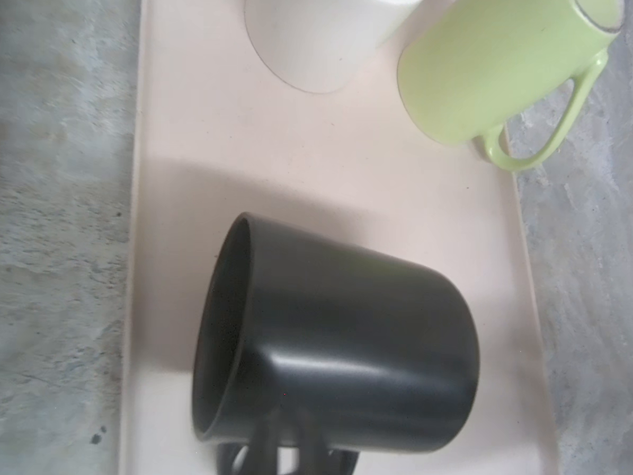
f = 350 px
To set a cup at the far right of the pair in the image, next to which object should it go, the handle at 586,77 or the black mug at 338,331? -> the handle
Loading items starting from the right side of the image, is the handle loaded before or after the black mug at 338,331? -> before
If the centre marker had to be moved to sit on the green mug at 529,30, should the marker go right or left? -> right
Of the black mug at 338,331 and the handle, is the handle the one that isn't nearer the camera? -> yes
